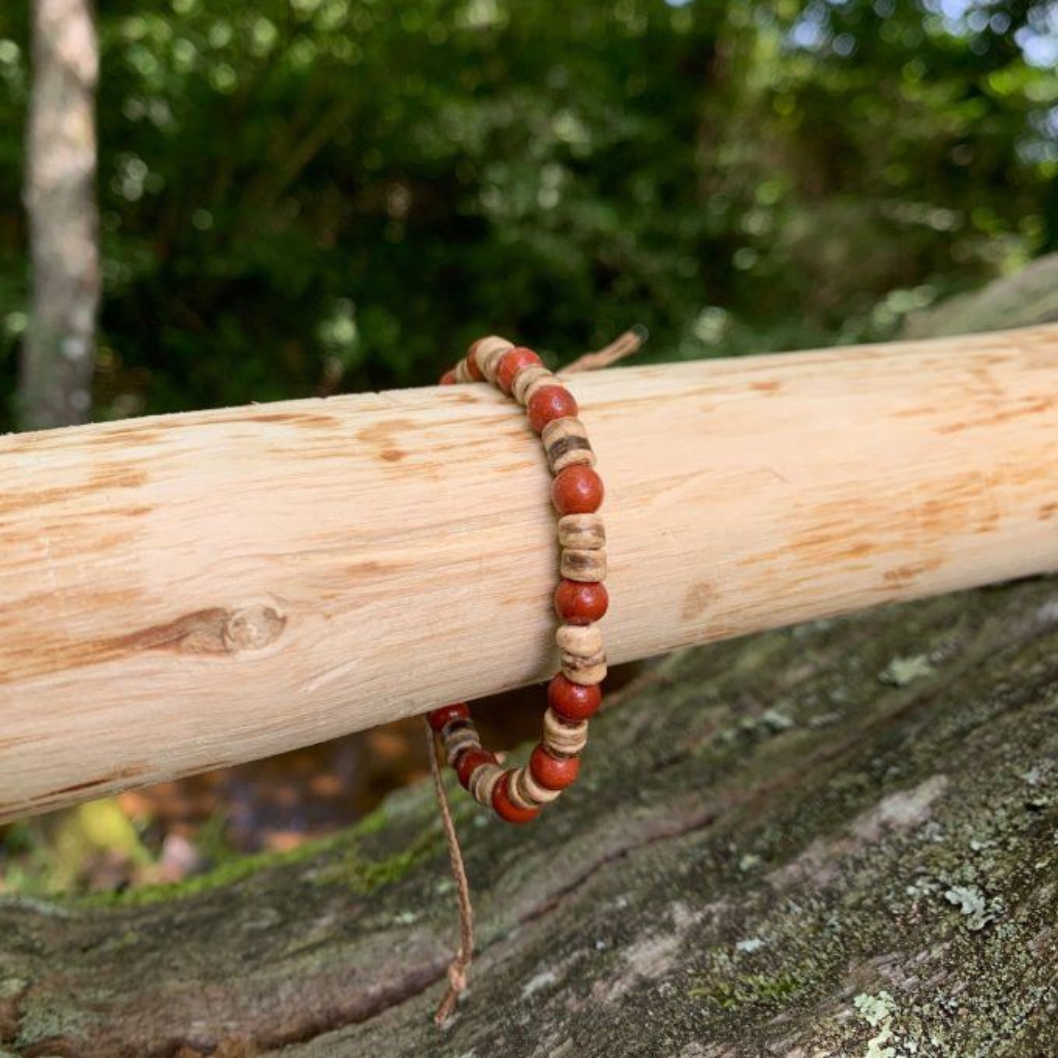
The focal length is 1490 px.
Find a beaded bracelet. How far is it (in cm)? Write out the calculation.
Location: (567, 598)
Edges: (534, 817), (539, 360)
Size in pixels = sqrt((539 - 534)^2 + (817 - 360)^2) = 457 px
Actual size: about 6.6 cm
Distance from the camera = focal length * actual size / size in pixels = 1490 * 6.6 / 457 = 21.5 cm
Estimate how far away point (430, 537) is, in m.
0.205
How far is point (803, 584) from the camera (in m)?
0.233
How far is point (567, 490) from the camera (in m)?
0.208
